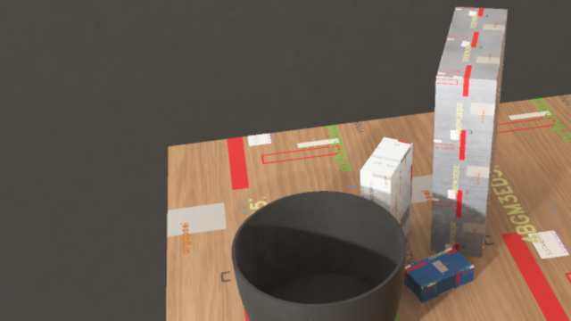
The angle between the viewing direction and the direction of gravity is 55 degrees.
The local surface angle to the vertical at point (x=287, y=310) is 1 degree.
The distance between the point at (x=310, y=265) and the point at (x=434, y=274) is 15 cm.
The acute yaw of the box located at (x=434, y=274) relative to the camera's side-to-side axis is 26 degrees.
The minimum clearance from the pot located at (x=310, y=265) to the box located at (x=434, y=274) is 3 cm.
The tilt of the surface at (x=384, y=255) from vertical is 7 degrees.
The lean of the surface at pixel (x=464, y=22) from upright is 90 degrees.
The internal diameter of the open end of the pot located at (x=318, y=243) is 18 cm.
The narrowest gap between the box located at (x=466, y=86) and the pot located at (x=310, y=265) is 9 cm.
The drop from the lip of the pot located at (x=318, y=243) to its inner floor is 11 cm.
